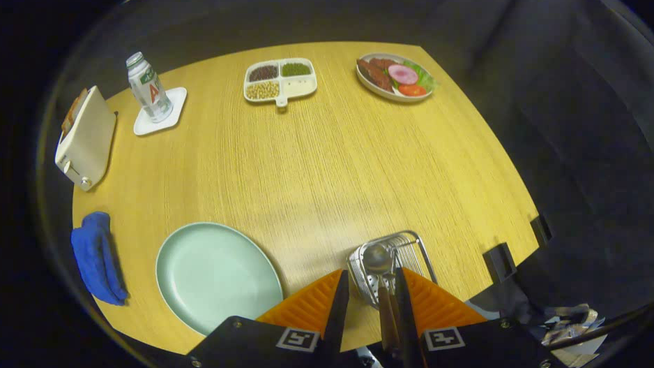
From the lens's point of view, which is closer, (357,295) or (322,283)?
(322,283)

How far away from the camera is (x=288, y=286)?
11.26 inches

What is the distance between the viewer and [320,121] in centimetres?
42.4

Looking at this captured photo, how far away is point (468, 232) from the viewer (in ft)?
1.11

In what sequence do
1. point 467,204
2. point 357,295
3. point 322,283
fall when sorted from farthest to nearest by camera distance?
point 467,204
point 357,295
point 322,283

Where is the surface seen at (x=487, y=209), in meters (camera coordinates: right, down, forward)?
(0.315, 0.061, 0.362)

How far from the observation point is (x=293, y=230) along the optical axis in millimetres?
324

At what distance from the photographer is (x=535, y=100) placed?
1.233ft

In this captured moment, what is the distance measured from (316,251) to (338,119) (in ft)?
0.94

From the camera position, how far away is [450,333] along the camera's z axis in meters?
0.06

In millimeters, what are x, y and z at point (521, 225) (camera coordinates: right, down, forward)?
(420, 112, 348)

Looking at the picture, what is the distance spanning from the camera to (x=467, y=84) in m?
0.57

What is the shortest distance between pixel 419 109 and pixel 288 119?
0.979ft

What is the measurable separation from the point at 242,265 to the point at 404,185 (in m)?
0.30

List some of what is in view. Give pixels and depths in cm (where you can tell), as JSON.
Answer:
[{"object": "small bottle", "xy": [148, 87]}, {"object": "wooden table", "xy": [342, 161], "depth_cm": 38.7}, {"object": "white coaster", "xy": [177, 102]}]

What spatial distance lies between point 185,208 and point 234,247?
0.12 m

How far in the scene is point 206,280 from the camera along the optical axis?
262 millimetres

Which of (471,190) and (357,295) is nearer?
(357,295)
